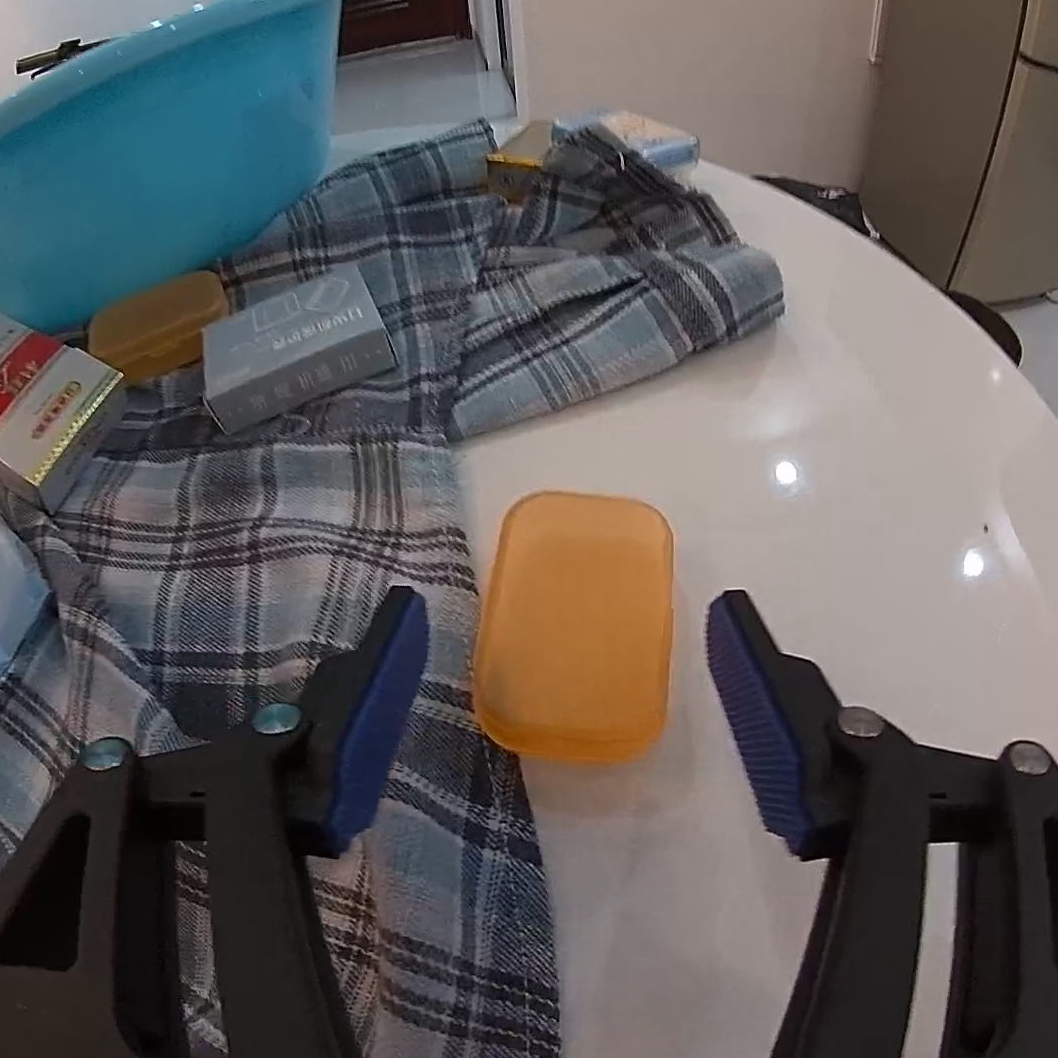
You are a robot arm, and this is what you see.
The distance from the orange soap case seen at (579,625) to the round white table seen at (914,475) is 11.4 cm.
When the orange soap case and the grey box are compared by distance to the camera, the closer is the orange soap case.
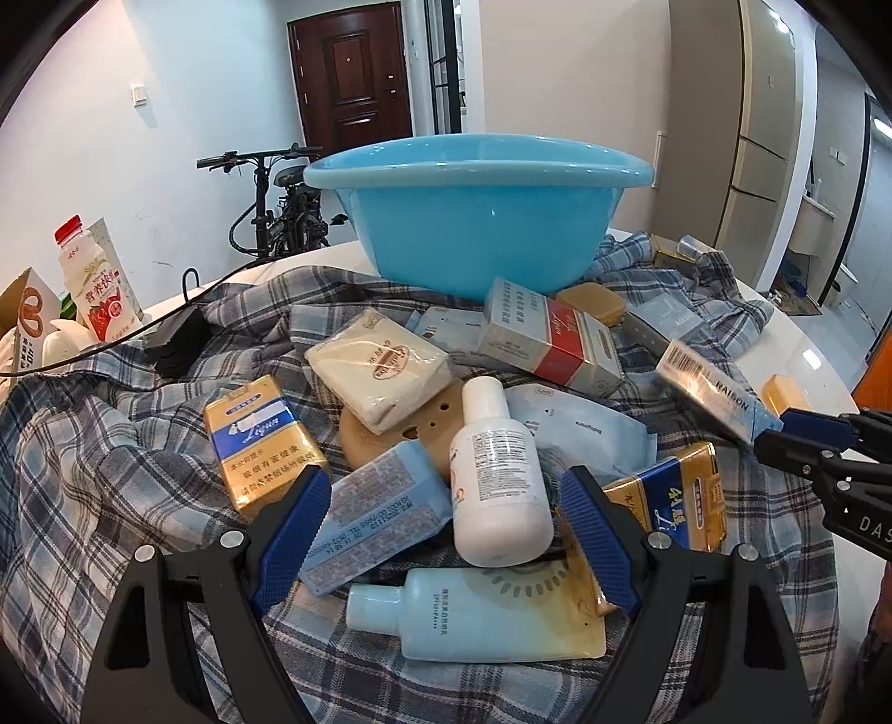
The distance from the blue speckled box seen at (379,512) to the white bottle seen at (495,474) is 5.1 cm.
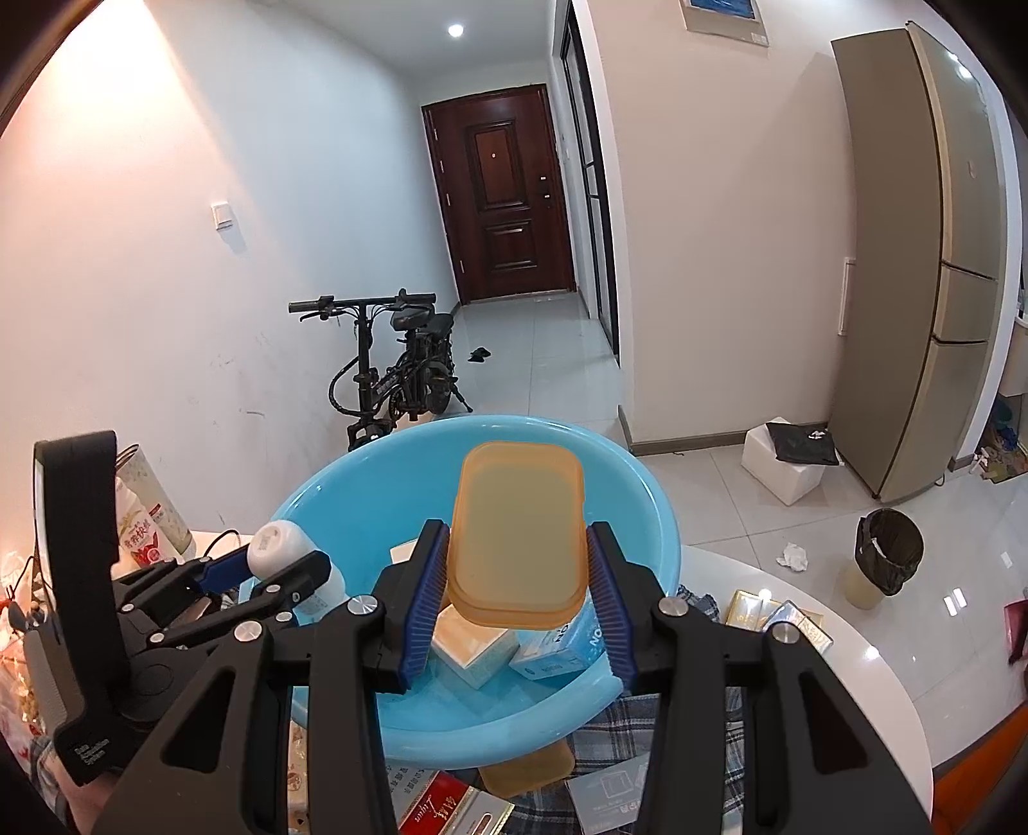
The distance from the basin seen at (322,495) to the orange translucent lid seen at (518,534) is 26.9 cm.
